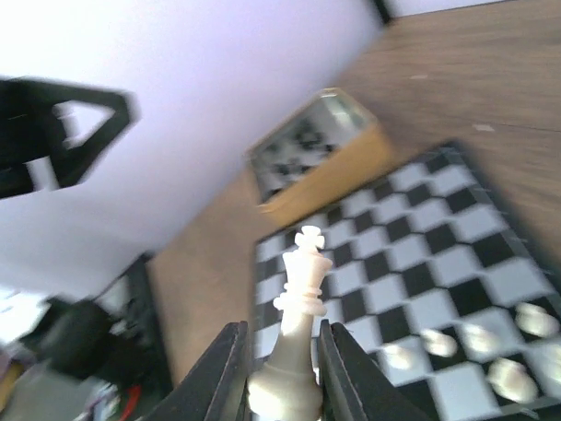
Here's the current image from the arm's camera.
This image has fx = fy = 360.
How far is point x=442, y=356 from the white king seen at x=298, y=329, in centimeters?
22.0
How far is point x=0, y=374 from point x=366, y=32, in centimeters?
103.4
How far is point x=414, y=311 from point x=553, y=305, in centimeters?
9.3
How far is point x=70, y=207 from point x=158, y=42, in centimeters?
34.3
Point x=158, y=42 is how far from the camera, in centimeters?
63.5
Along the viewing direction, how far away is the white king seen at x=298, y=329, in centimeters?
8.7
